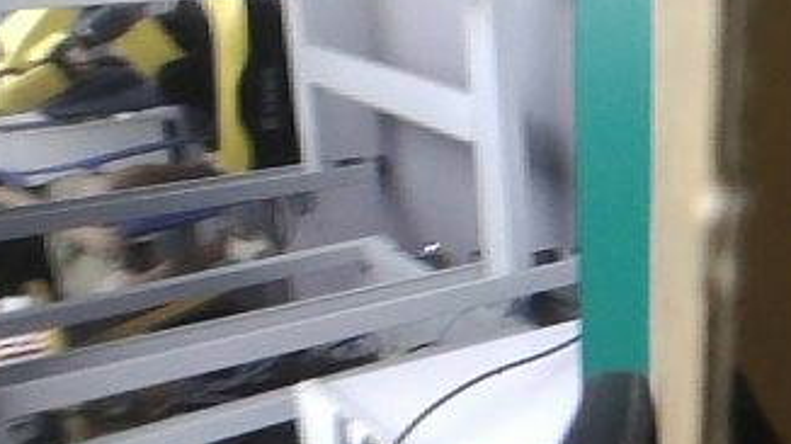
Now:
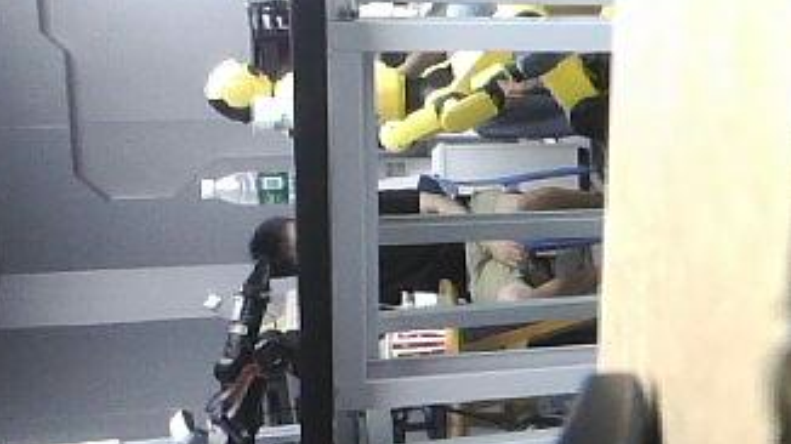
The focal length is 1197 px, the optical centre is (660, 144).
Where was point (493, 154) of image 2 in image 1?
[60, 137]
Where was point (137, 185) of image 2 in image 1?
out of view
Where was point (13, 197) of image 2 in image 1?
out of view
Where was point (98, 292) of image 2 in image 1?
out of view
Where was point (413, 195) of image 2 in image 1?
out of view
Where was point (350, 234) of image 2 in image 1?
out of view
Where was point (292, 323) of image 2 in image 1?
out of view
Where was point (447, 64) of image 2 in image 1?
out of view
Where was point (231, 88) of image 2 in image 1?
out of view
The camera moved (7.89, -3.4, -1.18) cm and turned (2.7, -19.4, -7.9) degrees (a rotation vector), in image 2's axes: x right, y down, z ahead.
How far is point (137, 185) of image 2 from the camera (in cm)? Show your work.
In image 1: out of view, so can't triangulate
Estimated depth ~ 534.3 cm
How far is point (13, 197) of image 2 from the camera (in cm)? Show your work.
In image 1: out of view, so can't triangulate
Estimated depth ~ 529.1 cm
